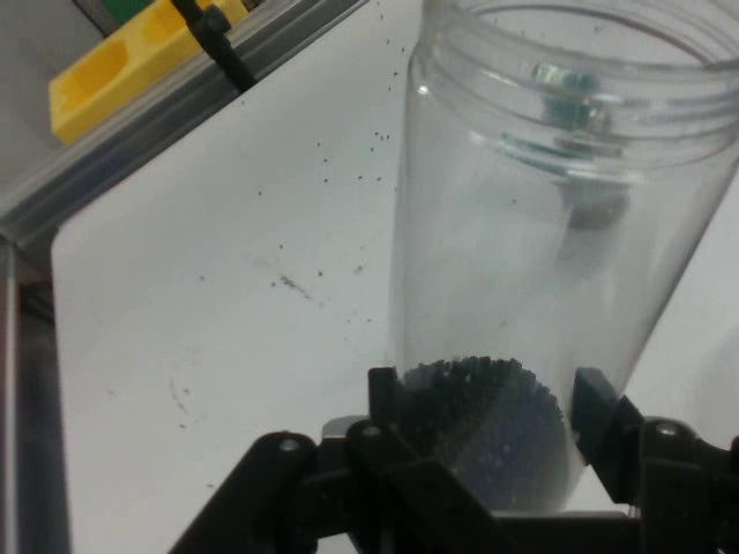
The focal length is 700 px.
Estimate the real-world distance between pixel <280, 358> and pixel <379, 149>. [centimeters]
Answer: 19.0 cm
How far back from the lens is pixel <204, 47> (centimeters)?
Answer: 77.5 cm
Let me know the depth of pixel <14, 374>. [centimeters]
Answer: 77.0 cm
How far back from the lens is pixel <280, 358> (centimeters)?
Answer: 48.3 cm
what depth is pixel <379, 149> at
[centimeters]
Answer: 55.9 cm
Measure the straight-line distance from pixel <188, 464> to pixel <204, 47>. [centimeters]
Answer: 49.0 cm
